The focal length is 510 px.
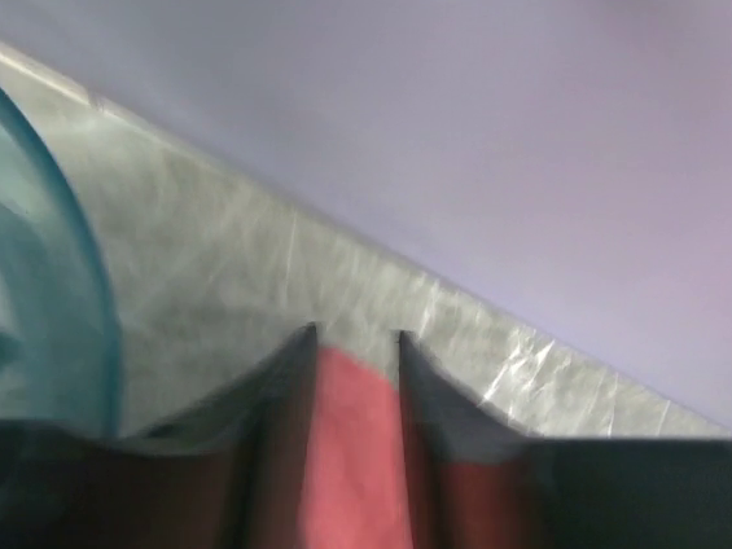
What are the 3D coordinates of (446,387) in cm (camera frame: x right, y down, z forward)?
(1.6, 2.2, 9.8)

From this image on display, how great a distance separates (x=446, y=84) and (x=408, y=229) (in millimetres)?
78

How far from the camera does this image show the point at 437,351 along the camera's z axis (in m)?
0.256

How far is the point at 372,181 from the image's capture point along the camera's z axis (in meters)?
0.229

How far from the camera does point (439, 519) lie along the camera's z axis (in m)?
0.056

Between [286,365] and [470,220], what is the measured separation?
177 mm

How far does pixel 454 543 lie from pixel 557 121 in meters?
0.298

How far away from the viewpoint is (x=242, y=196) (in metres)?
0.195

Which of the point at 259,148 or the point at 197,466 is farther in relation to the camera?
the point at 259,148

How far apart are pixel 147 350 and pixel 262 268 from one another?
0.168 feet

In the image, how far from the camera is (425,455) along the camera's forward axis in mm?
61

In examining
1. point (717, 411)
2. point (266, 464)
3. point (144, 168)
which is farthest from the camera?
point (717, 411)

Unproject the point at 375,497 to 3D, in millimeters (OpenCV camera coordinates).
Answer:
(4, 103, 232)

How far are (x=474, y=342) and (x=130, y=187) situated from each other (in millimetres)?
183

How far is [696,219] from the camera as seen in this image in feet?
1.240

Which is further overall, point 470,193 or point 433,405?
point 470,193

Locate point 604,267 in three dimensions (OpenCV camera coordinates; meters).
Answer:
(0.157, -0.005, 0.329)

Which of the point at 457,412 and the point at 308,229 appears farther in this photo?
the point at 308,229

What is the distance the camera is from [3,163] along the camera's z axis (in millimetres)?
92

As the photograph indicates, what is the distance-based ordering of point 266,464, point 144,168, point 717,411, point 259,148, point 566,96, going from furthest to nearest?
1. point 717,411
2. point 566,96
3. point 259,148
4. point 144,168
5. point 266,464

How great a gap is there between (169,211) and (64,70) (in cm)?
5.3

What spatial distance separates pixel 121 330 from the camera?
0.170 meters

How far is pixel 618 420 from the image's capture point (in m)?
0.364
